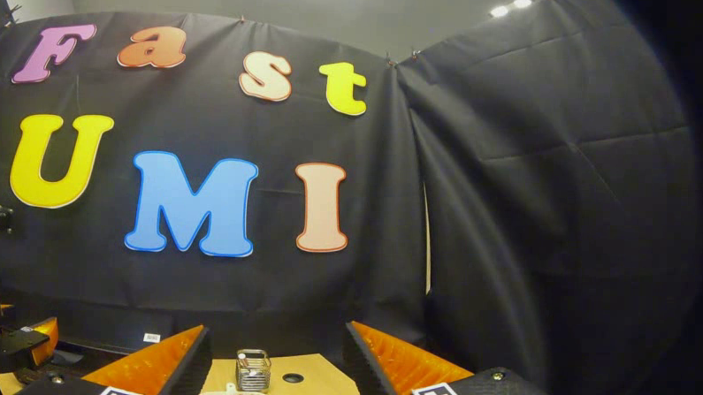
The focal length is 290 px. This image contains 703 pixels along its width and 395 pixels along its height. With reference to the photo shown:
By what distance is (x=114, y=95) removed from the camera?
0.545 m

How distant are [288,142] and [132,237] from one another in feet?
1.752

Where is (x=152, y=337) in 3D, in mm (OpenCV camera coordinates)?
(-324, 279, 341)

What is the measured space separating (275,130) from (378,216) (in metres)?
0.452

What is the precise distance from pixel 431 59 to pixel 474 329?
1.203 meters

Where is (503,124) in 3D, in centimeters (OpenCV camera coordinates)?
(55.3, -28.6, 86.5)

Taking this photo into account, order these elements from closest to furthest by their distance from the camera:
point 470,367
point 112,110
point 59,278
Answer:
1. point 59,278
2. point 112,110
3. point 470,367

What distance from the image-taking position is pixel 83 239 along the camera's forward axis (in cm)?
45.4

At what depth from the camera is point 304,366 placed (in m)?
0.637

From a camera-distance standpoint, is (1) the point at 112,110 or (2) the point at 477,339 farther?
(2) the point at 477,339

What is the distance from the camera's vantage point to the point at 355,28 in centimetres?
127.9

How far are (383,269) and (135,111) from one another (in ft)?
3.061

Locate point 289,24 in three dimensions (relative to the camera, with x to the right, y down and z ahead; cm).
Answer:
(-22.0, -93.1, 108.5)

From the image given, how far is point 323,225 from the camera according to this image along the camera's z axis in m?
0.817

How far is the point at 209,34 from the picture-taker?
0.756m

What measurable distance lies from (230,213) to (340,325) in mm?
508

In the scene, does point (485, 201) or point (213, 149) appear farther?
point (485, 201)

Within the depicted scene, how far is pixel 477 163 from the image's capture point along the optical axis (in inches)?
36.34

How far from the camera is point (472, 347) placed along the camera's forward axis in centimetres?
77.6

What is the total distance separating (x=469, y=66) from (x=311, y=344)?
1.264 meters

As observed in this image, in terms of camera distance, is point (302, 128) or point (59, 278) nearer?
point (59, 278)

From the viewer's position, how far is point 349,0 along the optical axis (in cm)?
130.2

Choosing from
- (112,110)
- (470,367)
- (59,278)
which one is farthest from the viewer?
(470,367)
